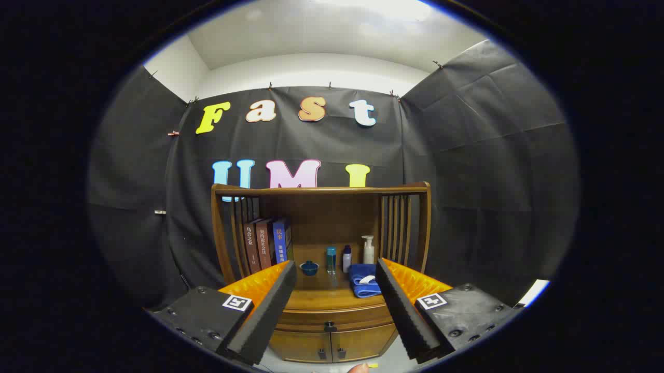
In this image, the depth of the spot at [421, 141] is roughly 107.4 cm.
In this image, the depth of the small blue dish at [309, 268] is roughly 59.0 cm.
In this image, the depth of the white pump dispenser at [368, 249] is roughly 63.6 cm.
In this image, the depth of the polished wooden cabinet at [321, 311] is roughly 36.0 cm.
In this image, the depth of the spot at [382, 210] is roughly 72.6 cm.
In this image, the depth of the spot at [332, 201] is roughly 72.8 cm.
